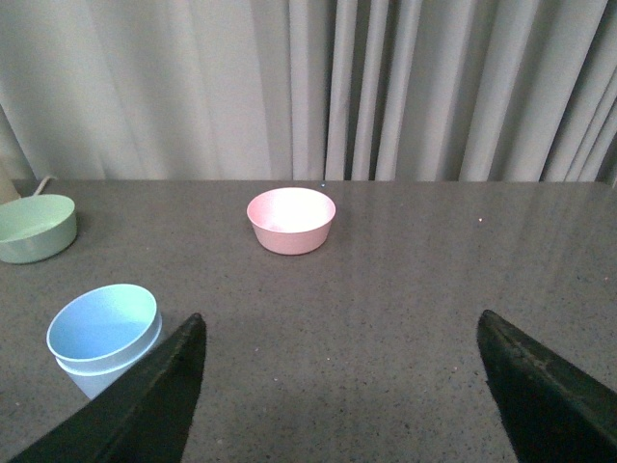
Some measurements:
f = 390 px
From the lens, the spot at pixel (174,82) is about 24.9 inches away.
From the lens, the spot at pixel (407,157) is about 27.6 inches away.
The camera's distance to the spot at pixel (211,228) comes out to 22.4 inches.
